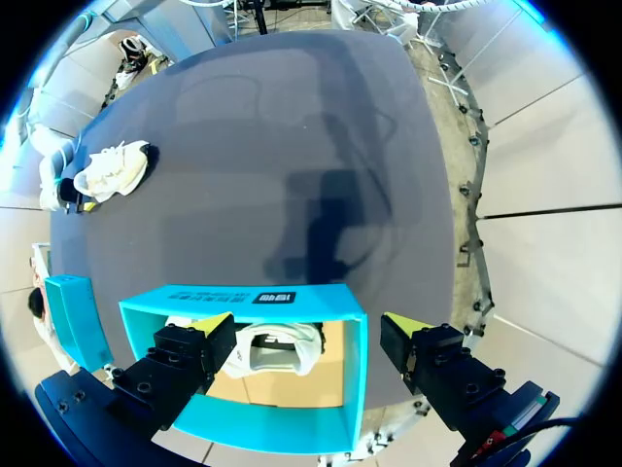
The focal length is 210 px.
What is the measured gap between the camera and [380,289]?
0.343m

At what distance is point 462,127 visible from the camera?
3.468 ft

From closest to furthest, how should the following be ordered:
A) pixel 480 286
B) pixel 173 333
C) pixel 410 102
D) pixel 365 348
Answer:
pixel 173 333 → pixel 365 348 → pixel 410 102 → pixel 480 286

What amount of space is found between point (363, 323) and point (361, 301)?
145 millimetres

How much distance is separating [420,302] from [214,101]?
0.602 metres

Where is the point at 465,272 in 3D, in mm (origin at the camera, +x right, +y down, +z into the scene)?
(1016, 225, 1049)

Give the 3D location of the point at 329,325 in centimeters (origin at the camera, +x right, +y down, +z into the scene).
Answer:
(3.6, 15.4, 34.1)

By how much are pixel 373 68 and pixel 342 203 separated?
1.152 feet

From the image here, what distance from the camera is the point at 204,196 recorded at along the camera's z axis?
34.9cm

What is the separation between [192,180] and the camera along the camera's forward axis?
34.9 centimetres

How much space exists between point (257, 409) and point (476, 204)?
1577 millimetres

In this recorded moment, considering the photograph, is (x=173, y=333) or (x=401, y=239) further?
(x=401, y=239)

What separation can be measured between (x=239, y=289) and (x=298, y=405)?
29.4cm

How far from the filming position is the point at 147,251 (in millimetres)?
353

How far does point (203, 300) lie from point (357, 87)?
19.38 inches

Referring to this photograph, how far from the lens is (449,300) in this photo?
1.118 ft

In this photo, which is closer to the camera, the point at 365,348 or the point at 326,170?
the point at 365,348

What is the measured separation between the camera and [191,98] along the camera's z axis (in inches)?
13.68

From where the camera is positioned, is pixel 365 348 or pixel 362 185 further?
pixel 362 185

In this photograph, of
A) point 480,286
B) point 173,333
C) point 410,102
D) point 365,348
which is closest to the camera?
point 173,333

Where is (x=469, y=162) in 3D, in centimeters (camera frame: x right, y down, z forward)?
(113.7, -53.5, 105.6)

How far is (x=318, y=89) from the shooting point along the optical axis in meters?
0.344

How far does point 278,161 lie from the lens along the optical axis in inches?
13.62
